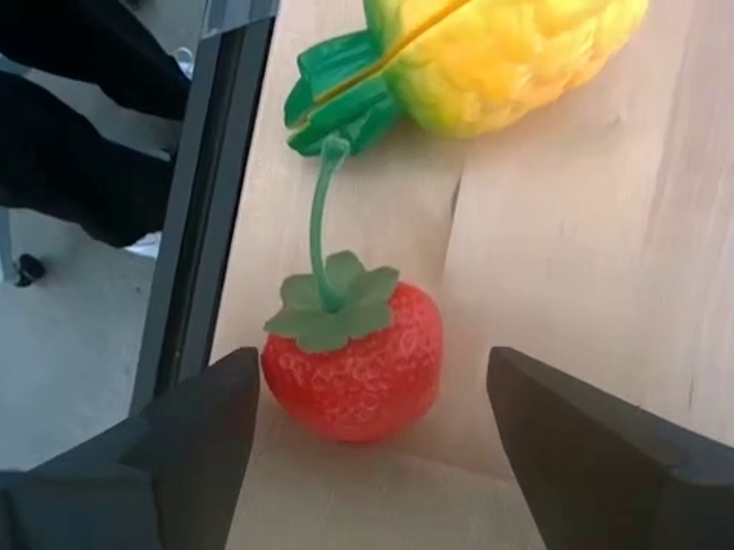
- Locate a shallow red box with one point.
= can't see any shallow red box
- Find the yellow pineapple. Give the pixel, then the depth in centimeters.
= (506, 54), 9.4 cm
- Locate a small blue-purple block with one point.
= small blue-purple block not visible
